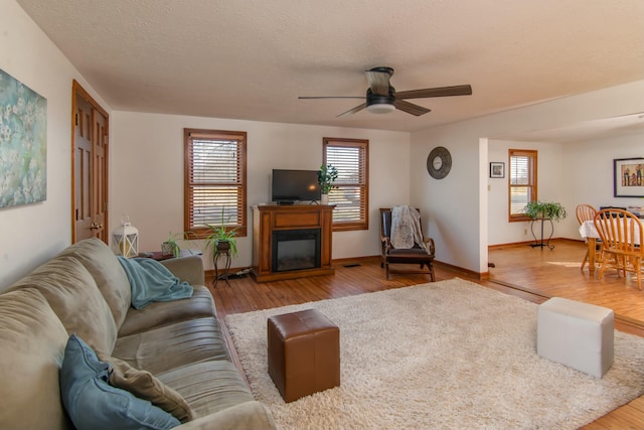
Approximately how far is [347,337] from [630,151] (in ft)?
25.3

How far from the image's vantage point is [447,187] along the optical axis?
5.70 metres

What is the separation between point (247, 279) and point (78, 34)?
11.5 ft

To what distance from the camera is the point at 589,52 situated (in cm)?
268

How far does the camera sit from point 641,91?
334 centimetres

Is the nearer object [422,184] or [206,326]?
[206,326]

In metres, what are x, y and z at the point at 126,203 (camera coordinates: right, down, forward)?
(-2.77, -0.16, 4.74)

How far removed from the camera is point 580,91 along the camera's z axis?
12.1 ft

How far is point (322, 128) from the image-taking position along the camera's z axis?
5.79m

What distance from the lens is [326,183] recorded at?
5.51 meters

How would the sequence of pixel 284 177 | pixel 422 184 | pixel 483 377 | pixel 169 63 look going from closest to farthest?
pixel 483 377 → pixel 169 63 → pixel 284 177 → pixel 422 184

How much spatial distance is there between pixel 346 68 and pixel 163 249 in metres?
2.80

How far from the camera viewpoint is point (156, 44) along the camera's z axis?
2553 mm

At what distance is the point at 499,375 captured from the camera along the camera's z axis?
2414mm

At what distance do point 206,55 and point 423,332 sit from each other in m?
3.08

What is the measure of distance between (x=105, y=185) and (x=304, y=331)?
3586 mm

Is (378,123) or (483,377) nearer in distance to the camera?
(483,377)

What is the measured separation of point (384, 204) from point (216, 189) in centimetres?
307

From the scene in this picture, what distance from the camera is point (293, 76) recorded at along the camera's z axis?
10.6ft

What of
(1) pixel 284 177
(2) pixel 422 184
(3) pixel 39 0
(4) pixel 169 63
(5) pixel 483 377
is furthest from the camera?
(2) pixel 422 184

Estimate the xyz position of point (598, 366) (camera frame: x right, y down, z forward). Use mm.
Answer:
(1936, 1058, 2348)

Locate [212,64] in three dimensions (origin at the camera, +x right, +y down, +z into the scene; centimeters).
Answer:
(-96, -132, 295)

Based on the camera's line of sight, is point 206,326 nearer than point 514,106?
Yes
